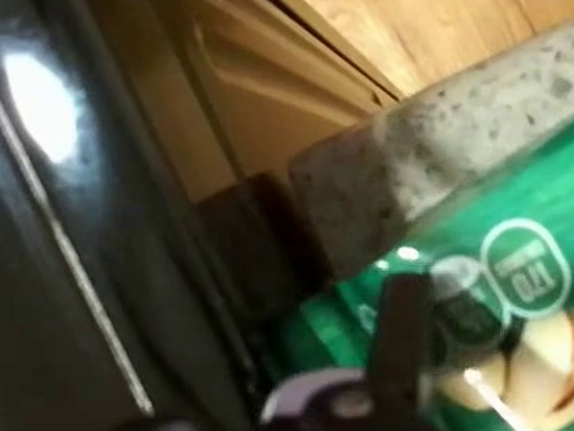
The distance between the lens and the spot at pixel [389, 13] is 104 centimeters.
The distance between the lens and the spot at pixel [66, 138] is 16 centimeters.
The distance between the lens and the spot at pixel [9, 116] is 16 centimeters.
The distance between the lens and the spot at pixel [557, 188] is 15 centimeters.
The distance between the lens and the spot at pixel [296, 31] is 36 centimeters.
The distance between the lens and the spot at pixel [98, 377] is 17 centimeters.
